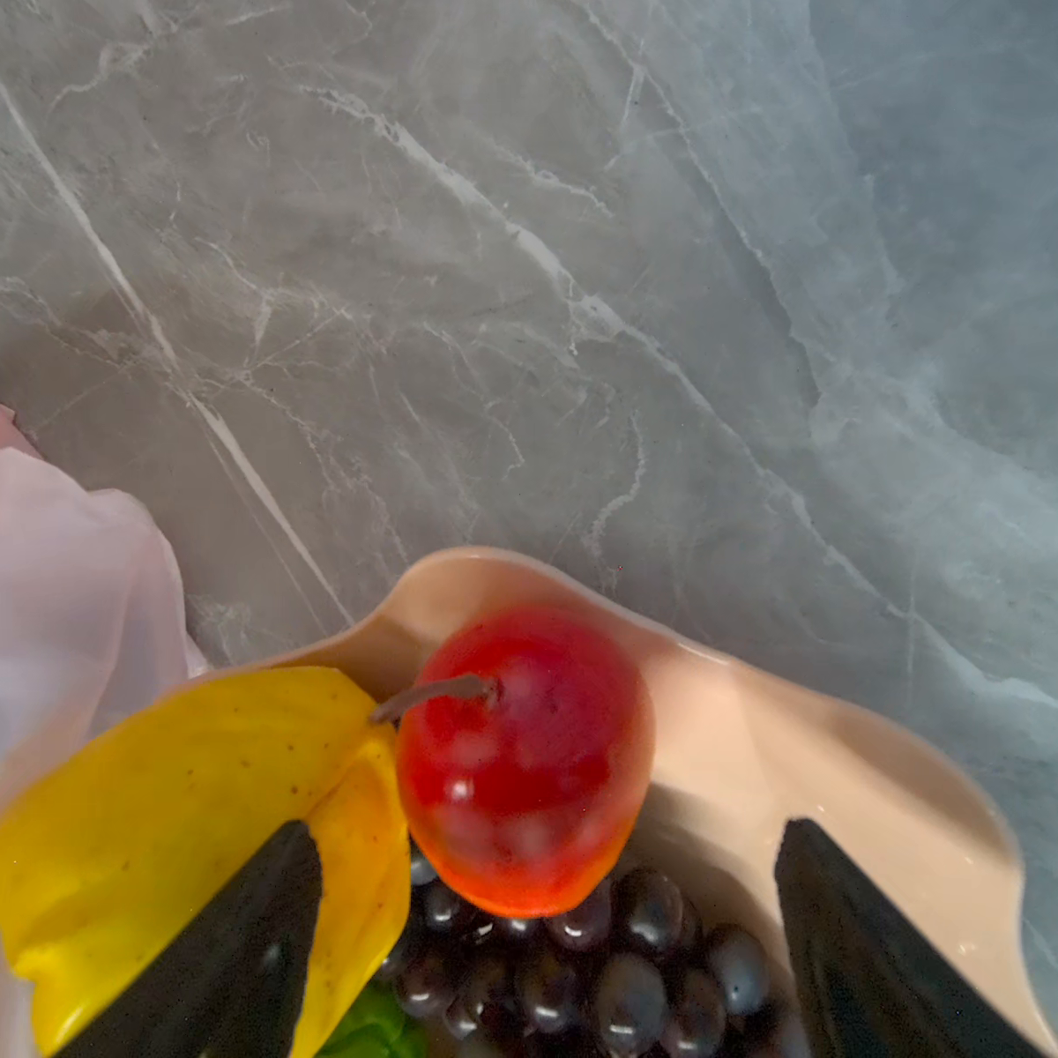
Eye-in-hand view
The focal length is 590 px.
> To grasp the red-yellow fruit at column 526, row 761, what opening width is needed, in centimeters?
Approx. 4.5 centimeters
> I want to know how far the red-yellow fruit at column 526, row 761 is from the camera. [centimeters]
Approx. 9.6 centimeters
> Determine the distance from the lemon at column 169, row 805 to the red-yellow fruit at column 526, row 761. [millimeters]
Approx. 60 millimeters
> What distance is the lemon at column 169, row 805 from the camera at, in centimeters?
Approx. 9.8 centimeters
